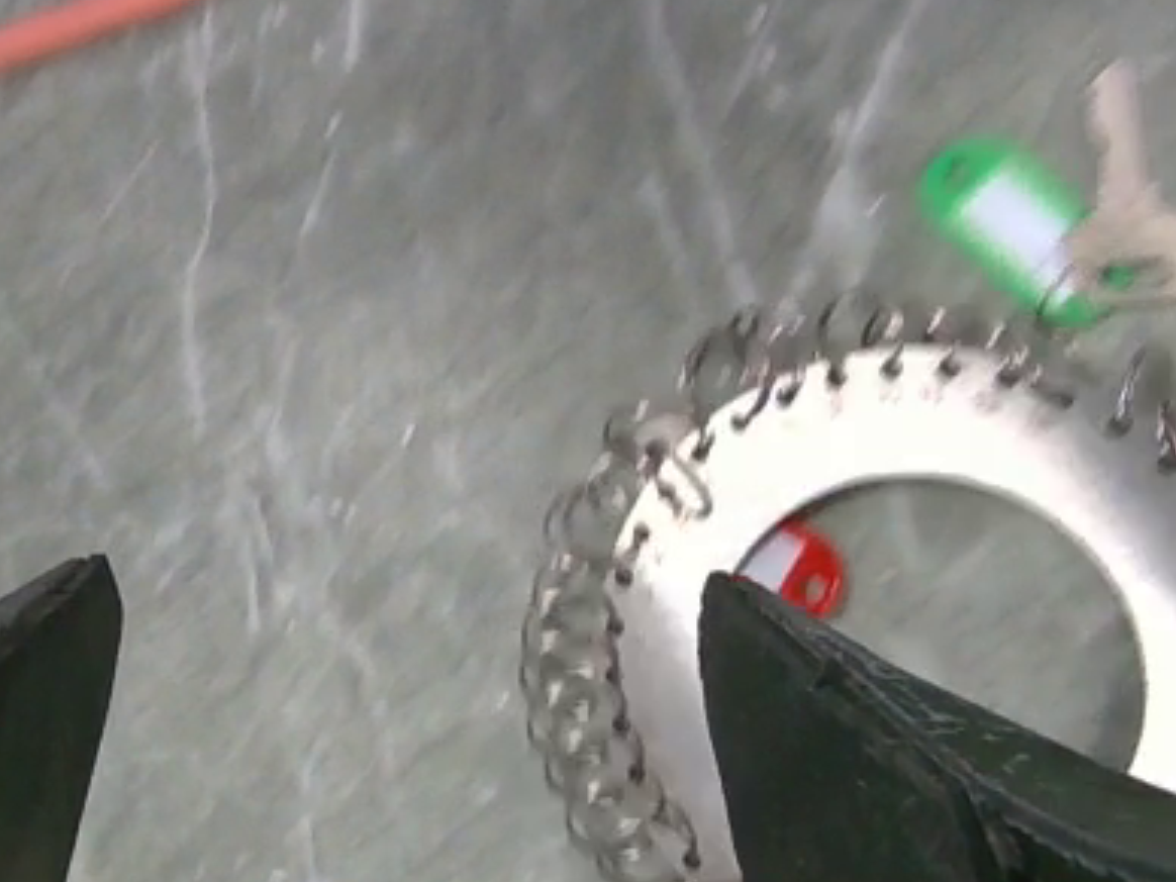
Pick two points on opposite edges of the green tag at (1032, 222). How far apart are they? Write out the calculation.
Physical size ≈ 2.5 cm
Endpoints: (986, 271), (1068, 185)
Apparent size = √((1068 - 986)² + (271 - 185)²) = 119 px
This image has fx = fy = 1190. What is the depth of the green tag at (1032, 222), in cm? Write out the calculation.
Distance from the camera = focal length × physical size / apparent size = 1190 × 2.5 / 119 = 25.0 cm
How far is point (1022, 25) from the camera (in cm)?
26.3
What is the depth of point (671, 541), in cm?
27.5
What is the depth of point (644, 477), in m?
0.279
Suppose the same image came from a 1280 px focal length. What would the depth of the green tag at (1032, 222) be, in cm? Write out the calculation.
Distance from the camera = focal length × physical size / apparent size = 1280 × 2.5 / 119 = 26.9 cm
